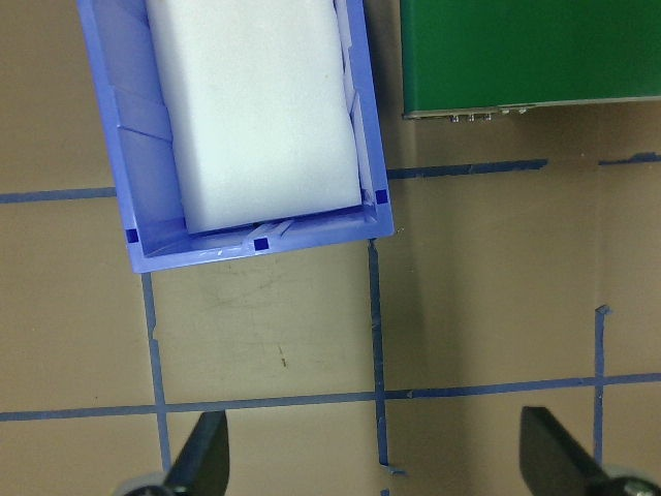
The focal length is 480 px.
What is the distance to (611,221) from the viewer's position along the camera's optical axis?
491 millimetres

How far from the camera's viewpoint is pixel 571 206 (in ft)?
1.603

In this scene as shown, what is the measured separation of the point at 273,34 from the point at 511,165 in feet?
0.867

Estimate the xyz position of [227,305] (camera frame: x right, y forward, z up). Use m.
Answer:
(-0.114, 0.508, -0.060)

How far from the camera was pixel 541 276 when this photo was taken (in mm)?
500

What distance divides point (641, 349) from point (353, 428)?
321mm

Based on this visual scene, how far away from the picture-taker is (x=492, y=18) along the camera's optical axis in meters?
0.401

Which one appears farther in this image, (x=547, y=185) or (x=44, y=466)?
(x=44, y=466)

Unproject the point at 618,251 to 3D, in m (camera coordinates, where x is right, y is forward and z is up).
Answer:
(0.294, 0.495, -0.003)

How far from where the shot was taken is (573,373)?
515 millimetres

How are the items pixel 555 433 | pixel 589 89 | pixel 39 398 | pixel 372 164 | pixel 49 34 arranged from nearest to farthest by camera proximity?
pixel 555 433 < pixel 372 164 < pixel 589 89 < pixel 49 34 < pixel 39 398

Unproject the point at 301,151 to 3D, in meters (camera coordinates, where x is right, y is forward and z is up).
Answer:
(-0.032, 0.448, 0.091)

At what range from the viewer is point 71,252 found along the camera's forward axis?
501 millimetres

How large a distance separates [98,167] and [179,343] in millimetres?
201

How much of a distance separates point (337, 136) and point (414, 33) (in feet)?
0.360

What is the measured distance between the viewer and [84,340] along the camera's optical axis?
515mm

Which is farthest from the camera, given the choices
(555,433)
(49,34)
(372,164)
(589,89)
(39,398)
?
(39,398)

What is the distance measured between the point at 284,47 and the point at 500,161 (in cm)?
23.8

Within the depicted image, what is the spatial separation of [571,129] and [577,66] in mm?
87

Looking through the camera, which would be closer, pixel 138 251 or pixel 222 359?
pixel 138 251

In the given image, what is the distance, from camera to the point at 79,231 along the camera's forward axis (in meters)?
0.498

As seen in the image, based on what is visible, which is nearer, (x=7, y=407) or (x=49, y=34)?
(x=49, y=34)

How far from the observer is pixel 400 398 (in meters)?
0.521
